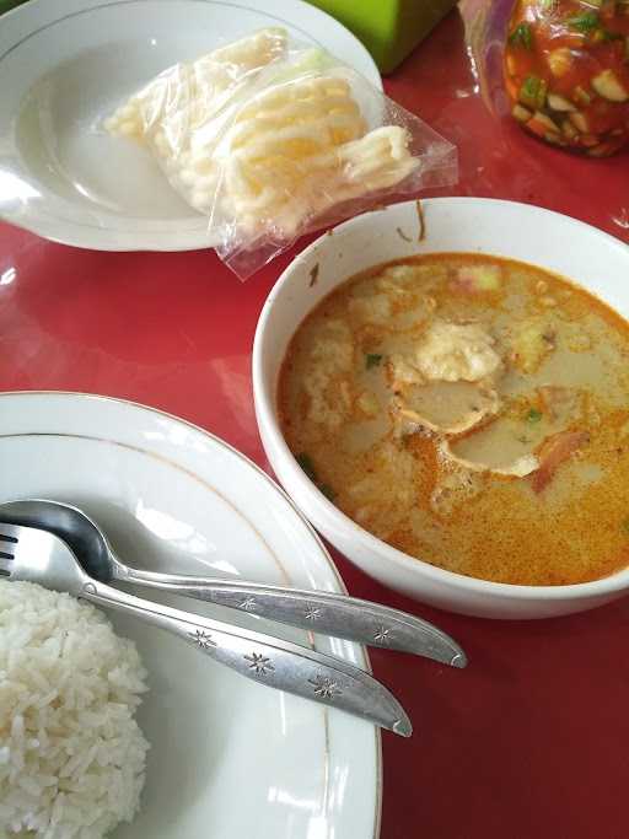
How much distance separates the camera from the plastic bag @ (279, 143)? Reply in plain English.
That's 18.0 inches.
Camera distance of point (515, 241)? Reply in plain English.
Roughly 17.6 inches.
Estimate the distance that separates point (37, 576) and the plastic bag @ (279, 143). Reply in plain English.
7.9 inches
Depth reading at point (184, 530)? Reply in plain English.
About 15.0 inches from the camera.
